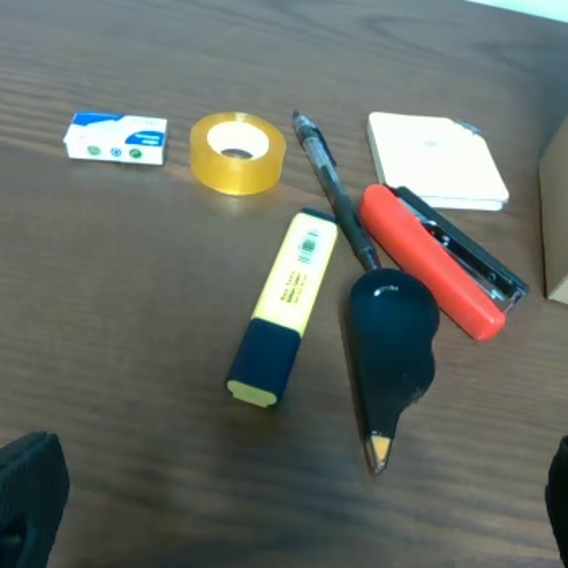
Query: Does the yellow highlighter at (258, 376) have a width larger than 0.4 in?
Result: yes
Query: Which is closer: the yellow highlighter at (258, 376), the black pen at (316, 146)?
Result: the yellow highlighter
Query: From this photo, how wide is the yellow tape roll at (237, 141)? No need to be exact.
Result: 5 cm
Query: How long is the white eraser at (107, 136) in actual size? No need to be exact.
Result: 5 cm
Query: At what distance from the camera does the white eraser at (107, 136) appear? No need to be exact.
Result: 29 cm
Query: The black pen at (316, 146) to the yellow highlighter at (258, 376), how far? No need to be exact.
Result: 17 cm
